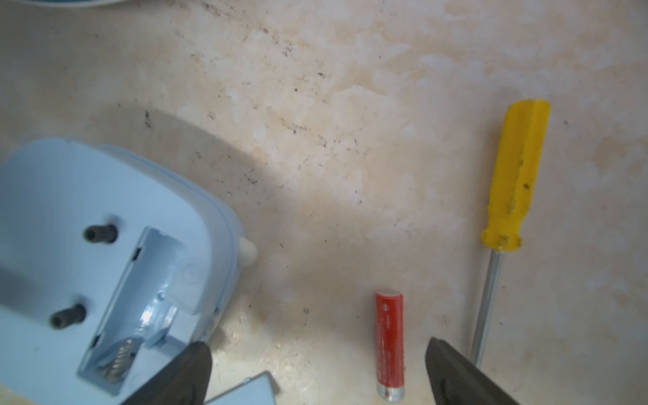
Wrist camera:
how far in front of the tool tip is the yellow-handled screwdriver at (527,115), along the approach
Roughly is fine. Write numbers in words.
two inches
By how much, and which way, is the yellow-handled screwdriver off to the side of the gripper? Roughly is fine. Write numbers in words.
four inches right
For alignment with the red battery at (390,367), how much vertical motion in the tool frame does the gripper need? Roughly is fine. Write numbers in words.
one inch down
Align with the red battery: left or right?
right
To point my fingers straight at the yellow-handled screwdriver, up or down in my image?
up
